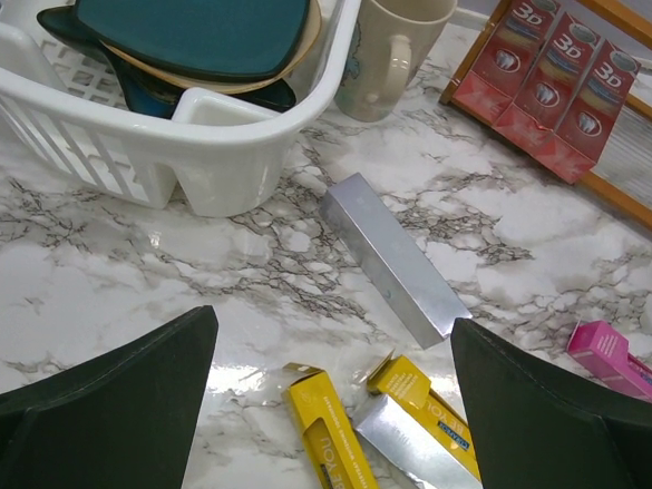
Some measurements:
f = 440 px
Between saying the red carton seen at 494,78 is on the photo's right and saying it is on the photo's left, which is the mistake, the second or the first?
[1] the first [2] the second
2
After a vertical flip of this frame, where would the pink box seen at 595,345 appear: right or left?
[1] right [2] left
1
